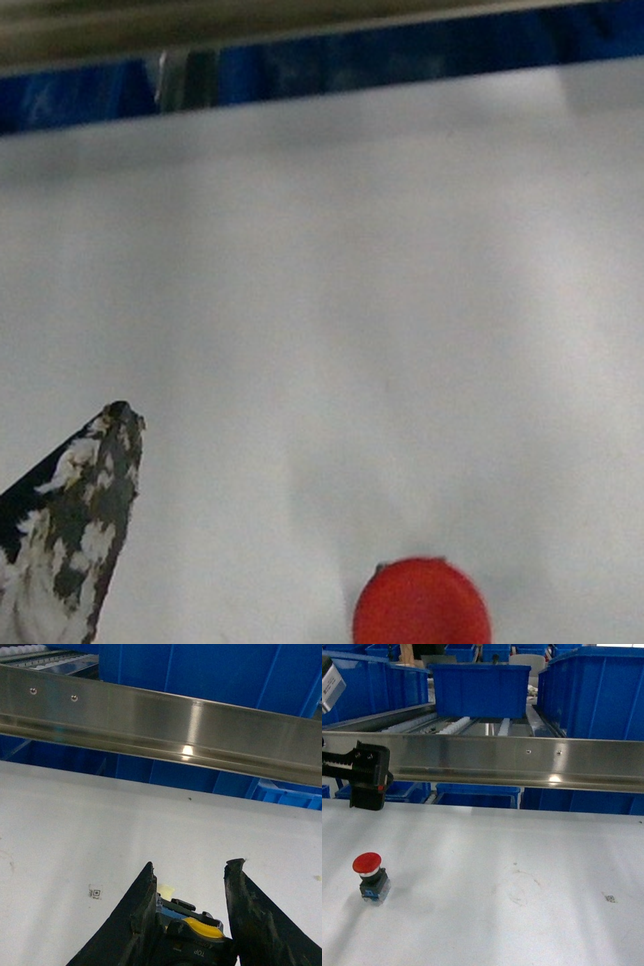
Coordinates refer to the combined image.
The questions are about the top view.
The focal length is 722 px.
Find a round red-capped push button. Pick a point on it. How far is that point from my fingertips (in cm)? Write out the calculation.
Where the fingertips would meet: at (438, 422), depth ≈ 10.0 cm
Round red-capped push button: at (420, 620), depth ≈ 19.3 cm
Ahead = object depth − fingertip depth = 19.3 − 10.0 = 9.3 cm
Right of the fingertips ≈ 0.3 cm
Down from the fingertips ≈ 7.5 cm
Total distance = √(ahead² + right² + down²) = √(9.3² + 0.3² + 7.5²) = 12.0 cm
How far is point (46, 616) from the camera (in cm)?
7.7
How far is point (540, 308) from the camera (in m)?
0.316
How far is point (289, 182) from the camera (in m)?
0.354
